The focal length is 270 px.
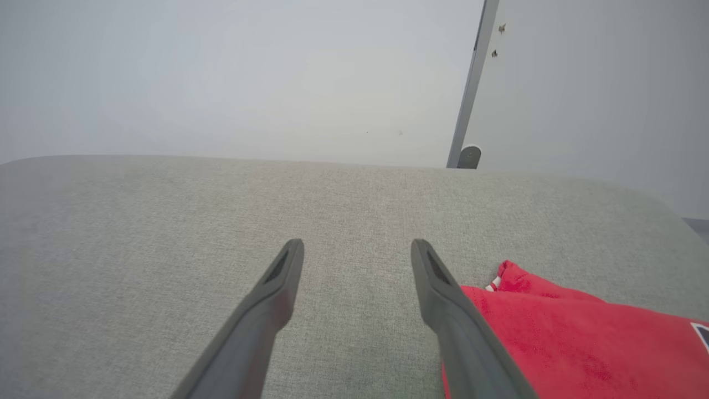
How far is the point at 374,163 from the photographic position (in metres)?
0.584

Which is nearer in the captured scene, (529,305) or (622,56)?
(529,305)

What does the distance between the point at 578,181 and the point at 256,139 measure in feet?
1.861

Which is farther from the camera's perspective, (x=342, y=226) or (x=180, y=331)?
(x=342, y=226)

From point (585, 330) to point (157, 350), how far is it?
29.4 centimetres

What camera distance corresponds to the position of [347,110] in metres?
0.518

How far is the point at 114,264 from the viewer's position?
0.833 ft

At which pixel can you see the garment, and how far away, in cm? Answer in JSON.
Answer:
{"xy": [560, 337], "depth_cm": 16.9}

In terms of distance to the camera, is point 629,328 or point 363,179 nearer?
point 629,328

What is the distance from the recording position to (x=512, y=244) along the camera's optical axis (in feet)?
0.877

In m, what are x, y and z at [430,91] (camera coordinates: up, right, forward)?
(0.184, 0.132, 0.477)

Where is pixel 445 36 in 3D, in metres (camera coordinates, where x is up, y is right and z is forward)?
(0.249, 0.141, 0.421)

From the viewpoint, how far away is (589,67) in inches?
19.02

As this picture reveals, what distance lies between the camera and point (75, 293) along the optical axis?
23.3 cm

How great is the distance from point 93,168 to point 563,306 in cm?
59.7

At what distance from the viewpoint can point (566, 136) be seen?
572 mm

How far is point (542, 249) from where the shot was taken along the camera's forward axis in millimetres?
264

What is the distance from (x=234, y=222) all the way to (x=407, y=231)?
7.14 inches
